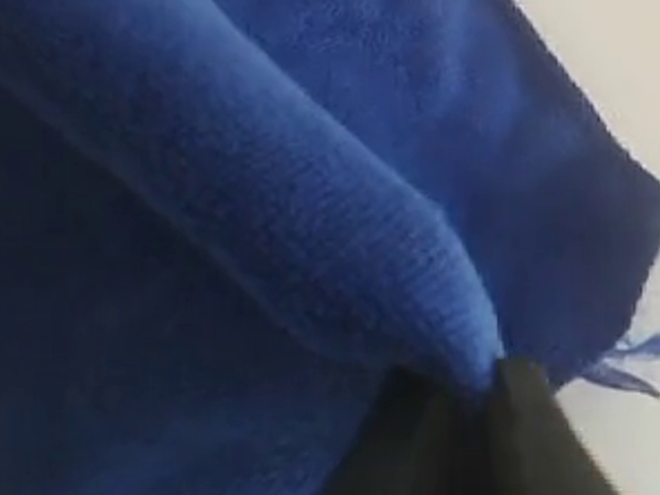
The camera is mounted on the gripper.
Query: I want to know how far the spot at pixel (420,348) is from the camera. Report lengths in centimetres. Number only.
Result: 12.3
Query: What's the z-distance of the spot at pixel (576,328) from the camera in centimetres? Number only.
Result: 23.6
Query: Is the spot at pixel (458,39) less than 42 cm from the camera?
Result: Yes
